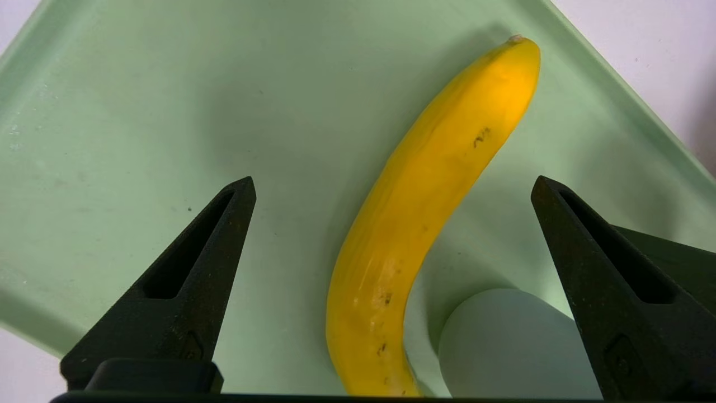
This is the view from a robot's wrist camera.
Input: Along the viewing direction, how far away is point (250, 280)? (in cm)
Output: 18.0
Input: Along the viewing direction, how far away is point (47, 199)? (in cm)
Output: 16.2
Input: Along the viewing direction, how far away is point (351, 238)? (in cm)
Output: 16.0
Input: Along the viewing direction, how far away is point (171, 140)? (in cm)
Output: 16.5
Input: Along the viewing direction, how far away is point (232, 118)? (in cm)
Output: 16.7
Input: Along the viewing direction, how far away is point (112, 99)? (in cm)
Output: 15.9
